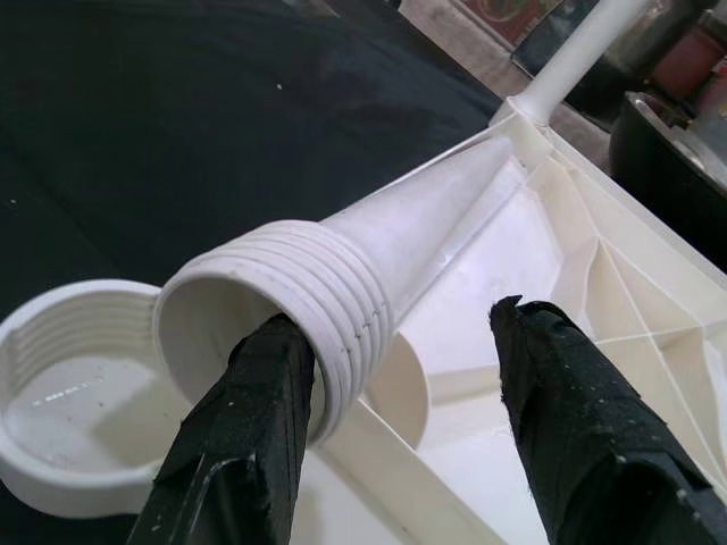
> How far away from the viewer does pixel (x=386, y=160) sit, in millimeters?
352 mm
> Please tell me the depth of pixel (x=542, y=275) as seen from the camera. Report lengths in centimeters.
32.0 cm
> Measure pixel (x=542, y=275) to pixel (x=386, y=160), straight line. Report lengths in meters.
0.141 m
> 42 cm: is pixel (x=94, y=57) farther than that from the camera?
no
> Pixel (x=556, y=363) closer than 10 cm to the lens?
yes
